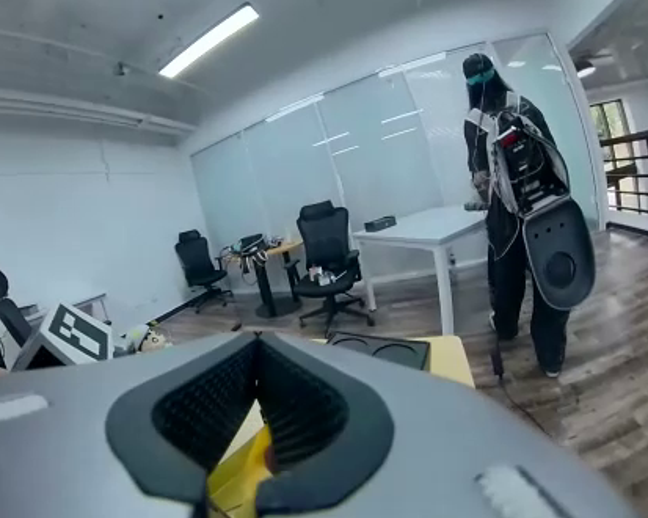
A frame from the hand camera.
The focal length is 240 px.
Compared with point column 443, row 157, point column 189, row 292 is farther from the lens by 87 centimeters.
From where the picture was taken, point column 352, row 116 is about 240 centimeters away.
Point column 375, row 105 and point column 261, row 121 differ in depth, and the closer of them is point column 375, row 105.
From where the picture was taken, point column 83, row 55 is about 109 centimeters away.
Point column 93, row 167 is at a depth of 181 centimeters.
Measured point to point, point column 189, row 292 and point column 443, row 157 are 368 centimeters apart.
